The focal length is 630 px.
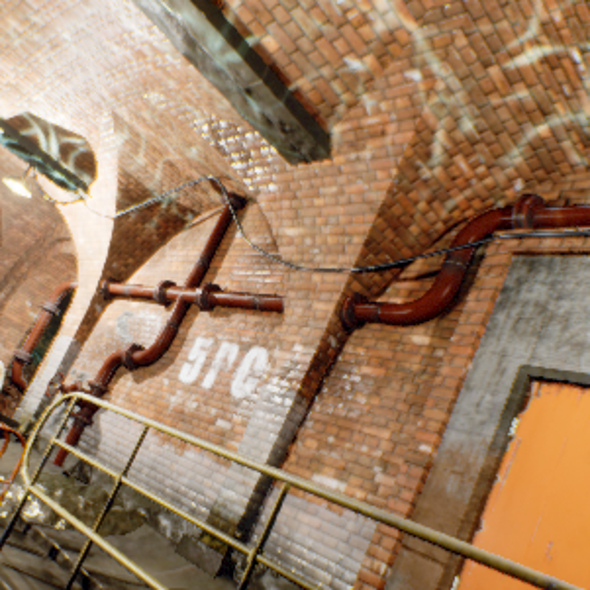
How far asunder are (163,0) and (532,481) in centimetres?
447

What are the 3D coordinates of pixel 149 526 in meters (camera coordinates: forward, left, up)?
(6.28, 1.54, -2.44)

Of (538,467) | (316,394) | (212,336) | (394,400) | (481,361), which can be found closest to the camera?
(538,467)

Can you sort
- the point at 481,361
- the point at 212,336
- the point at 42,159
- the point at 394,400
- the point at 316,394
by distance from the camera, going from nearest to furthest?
the point at 481,361 < the point at 394,400 < the point at 316,394 < the point at 212,336 < the point at 42,159

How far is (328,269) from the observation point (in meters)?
6.26

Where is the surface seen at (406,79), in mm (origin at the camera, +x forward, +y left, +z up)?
(5225, -826, 1659)

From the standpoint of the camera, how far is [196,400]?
719cm

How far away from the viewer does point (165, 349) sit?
803 centimetres

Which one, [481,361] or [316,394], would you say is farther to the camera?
[316,394]

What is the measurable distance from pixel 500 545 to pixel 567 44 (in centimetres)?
342

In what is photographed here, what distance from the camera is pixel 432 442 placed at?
4.93 meters

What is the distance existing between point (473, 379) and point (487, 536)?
1222mm

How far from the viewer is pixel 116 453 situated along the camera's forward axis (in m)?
7.61

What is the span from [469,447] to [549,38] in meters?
2.90

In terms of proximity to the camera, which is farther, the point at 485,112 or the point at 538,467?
the point at 485,112

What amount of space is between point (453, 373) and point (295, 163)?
262 cm

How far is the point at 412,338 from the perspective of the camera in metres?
5.80

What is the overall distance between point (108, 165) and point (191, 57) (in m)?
3.79

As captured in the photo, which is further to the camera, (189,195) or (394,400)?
(189,195)

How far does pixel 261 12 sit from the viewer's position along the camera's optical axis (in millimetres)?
5039

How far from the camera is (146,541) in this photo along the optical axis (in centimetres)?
589

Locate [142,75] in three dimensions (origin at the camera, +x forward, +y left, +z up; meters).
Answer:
(6.88, 1.70, 2.37)

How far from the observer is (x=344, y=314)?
20.1 ft
